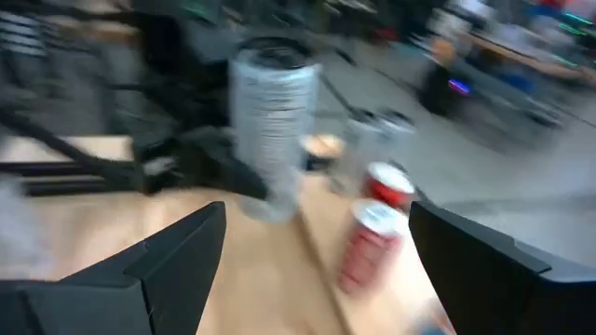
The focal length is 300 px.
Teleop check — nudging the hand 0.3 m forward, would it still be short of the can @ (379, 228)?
no

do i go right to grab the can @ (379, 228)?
yes

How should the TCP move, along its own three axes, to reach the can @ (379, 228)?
right: 0.083 m, down: 0.132 m, forward: 0.198 m

